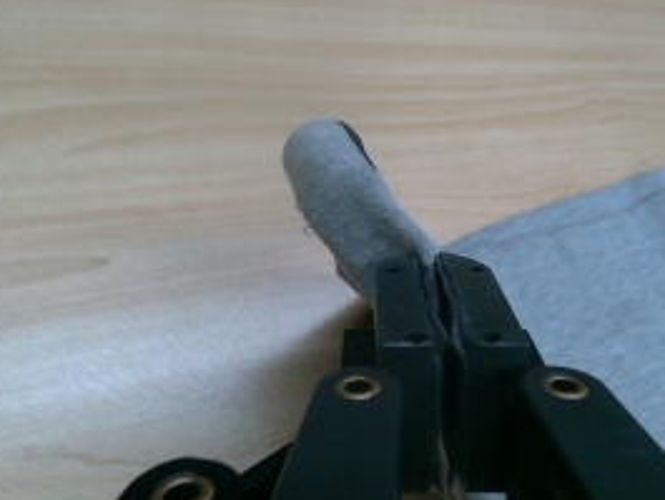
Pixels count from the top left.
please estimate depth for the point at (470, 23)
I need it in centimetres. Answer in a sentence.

In this image, the depth of the point at (470, 23) is roughly 29.9 centimetres.

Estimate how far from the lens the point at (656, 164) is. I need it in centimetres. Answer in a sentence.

The camera sees the point at (656, 164) at a depth of 27.2 centimetres.

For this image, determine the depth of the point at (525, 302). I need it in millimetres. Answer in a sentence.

The point at (525, 302) is at a depth of 214 millimetres.

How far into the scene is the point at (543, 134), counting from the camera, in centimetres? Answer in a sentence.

The point at (543, 134) lies at roughly 26.5 centimetres from the camera.

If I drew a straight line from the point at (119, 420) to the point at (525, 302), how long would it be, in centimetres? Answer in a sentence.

The real-world distance between the point at (119, 420) and the point at (525, 302) is approximately 15.2 centimetres.

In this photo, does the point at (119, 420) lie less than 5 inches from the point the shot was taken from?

no

